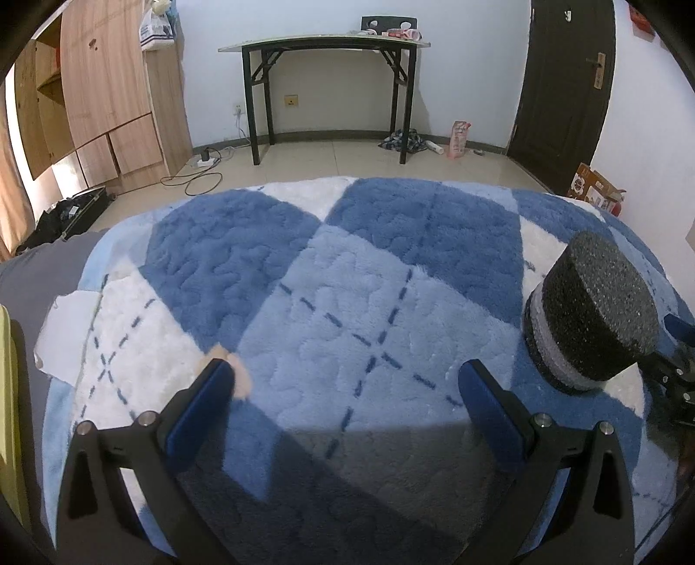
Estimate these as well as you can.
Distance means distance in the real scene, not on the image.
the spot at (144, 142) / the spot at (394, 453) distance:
174 centimeters.
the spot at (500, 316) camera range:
12 centimeters.
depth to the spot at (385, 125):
162 centimeters.
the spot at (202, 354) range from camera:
10 centimeters.
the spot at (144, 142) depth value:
104 centimeters.
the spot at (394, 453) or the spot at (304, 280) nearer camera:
The spot at (394, 453).
